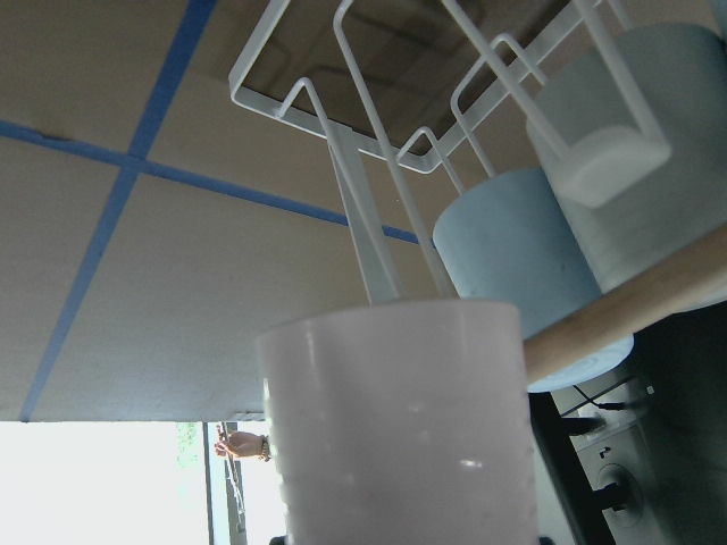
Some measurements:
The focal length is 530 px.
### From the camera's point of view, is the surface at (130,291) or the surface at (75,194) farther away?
The surface at (130,291)

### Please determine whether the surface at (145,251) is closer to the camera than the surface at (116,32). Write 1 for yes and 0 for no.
0

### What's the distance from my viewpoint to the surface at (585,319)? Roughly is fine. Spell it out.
Six inches

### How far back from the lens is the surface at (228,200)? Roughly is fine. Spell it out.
Thirteen inches

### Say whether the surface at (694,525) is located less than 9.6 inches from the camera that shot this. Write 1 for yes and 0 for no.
0

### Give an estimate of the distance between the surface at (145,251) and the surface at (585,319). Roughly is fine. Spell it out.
Eleven inches

